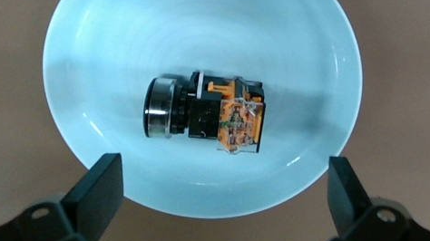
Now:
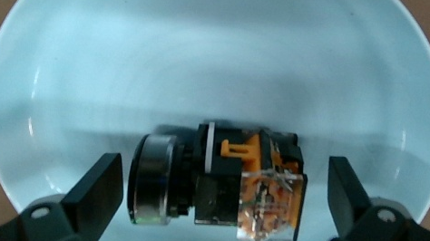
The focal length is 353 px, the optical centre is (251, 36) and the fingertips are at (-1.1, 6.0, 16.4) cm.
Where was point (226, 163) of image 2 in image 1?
[211, 94]
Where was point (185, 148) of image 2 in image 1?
[182, 87]
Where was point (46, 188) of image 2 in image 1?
[83, 119]
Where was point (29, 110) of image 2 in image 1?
[73, 59]
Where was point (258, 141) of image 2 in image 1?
[234, 85]
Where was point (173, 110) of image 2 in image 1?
[175, 62]
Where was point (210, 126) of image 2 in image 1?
[201, 72]
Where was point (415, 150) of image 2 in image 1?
[341, 93]
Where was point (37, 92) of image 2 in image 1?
[78, 47]
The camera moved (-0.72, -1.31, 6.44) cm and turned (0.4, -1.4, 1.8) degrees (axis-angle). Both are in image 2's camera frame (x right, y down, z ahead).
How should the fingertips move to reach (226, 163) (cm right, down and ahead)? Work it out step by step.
Same point in image 1: (211, 94)
Lens distortion: small
With the camera's turn undone = (211, 94) rotated by (-0.4, 1.4, -1.8) degrees = (222, 97)
Parallax in y = 97 - 163 = -66 px
Pixels from centre = 97 - 36 = 61 px
Depth = (focal length * move down - pixels from centre * move ahead) / parallax = (353 * (-1.31) - 61 * 6.44) / (-66) = (-462.43 - 392.84) / (-66) = -855.27 / (-66) = 13.0 cm
Right of the camera = (x - centre x) * depth / focal length = (226 - 251) * 13.0 / 353 = -0.9 cm
Down from the camera = (y - centre y) * depth / focal length = (163 - 36) * 13.0 / 353 = 4.7 cm
Offset = (right, down, depth) - fingertips = (-0.9, 4.7, 13.0) - (-1.1, 6.0, 16.4) = (0.2, -1.3, -3.4) cm
If I closed now, would that point be between the fingertips? maybe
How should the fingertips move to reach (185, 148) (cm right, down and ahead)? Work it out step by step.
Same point in image 1: (182, 87)
Lens distortion: small
With the camera's turn undone = (182, 87) rotated by (-0.4, 1.4, -1.8) degrees = (193, 91)
Parallax in y = 91 - 148 = -57 px
Pixels from centre = 91 - 36 = 55 px
Depth = (focal length * move down - pixels from centre * move ahead) / parallax = (353 * (-1.31) - 55 * 6.44) / (-57) = (-462.43 - 354.2) / (-57) = -816.63 / (-57) = 14.3 cm
Right of the camera = (x - centre x) * depth / focal length = (185 - 251) * 14.3 / 353 = -2.7 cm
Down from the camera = (y - centre y) * depth / focal length = (148 - 36) * 14.3 / 353 = 4.5 cm
Offset = (right, down, depth) - fingertips = (-2.7, 4.5, 14.3) - (-1.1, 6.0, 16.4) = (-1.6, -1.5, -2.1) cm
If I closed now, would that point be between the fingertips? maybe
